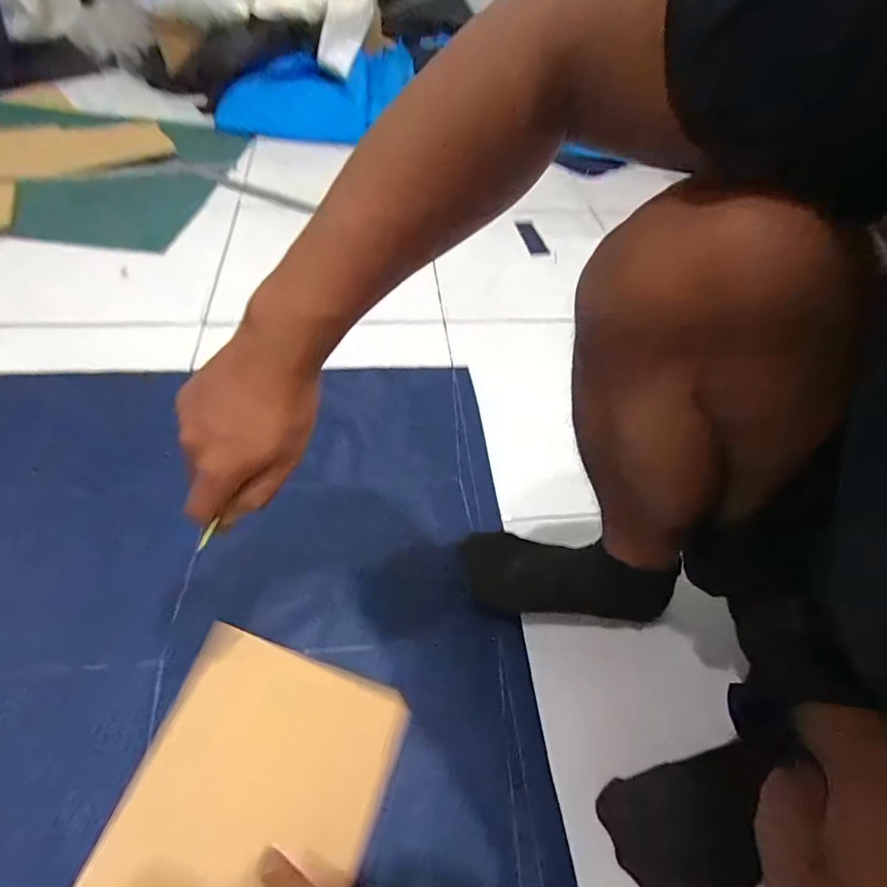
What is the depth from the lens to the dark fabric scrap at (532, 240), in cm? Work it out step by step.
Edges: (520, 221), (542, 256)
Actual span across the line of sight ≈ 8.7 cm
Span in the image = √((542 − 520)² + (256 − 221)²) = 41 px
Focal length ≈ 500 px
Depth = focal length × actual span / span in the image = 500 × 8.7 / 41 = 106.1 cm
